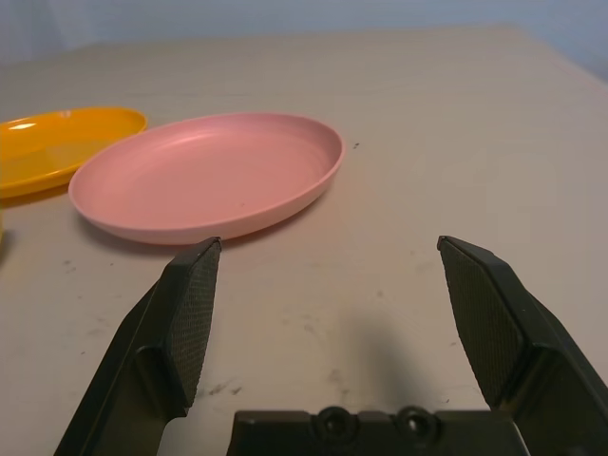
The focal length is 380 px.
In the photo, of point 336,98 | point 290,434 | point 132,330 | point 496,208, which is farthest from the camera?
point 336,98

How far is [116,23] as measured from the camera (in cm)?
79.9

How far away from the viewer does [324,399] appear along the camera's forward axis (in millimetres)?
140

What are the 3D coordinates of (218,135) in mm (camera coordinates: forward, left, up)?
(346, 74, 86)

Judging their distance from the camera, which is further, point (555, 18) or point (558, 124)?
point (555, 18)

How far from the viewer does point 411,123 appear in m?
0.355

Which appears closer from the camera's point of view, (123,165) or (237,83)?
(123,165)

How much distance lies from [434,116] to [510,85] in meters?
0.130

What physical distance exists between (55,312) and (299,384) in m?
0.129

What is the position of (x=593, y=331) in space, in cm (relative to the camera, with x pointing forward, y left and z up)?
(15.7, -12.5, -4.3)

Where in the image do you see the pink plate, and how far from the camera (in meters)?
[204,176], 0.287 meters

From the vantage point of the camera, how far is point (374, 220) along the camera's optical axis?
0.230m

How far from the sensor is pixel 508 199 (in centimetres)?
23.9

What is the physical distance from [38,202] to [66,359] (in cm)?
17.2

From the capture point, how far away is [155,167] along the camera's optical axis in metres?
0.301

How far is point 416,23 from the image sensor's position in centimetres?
73.2

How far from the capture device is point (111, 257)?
0.219m

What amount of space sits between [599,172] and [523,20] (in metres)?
0.616
